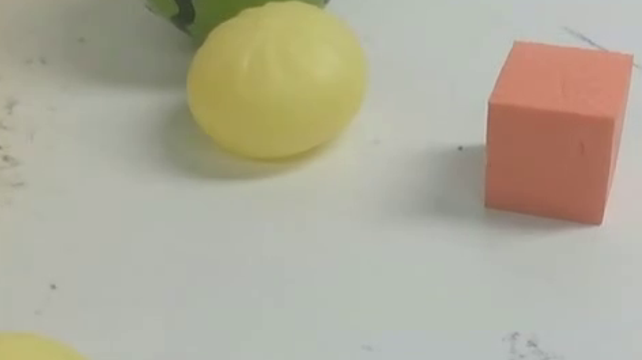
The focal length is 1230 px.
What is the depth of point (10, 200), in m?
0.362
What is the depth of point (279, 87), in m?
0.351
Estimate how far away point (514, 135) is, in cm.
33.0
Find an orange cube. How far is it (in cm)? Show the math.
Pixel: (559, 99)
Edges: (539, 215), (567, 46)
Size in pixels = √((567 − 539)² + (215 − 46)²) = 171 px
Physical size ≈ 4.6 cm
Distance = focal length × physical size / size in pixels = 1230 × 4.6 / 171 = 33.1 cm
